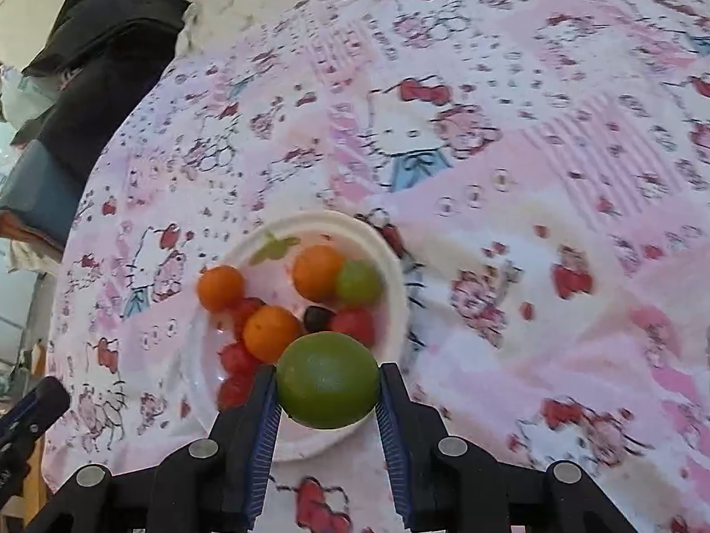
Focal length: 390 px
**Question:** I'm about to grab the lime. How wide is it?
**Answer:** 3.0 centimetres, roughly.

**Question:** the depth at the lime?
**Answer:** 10.5 centimetres, roughly.

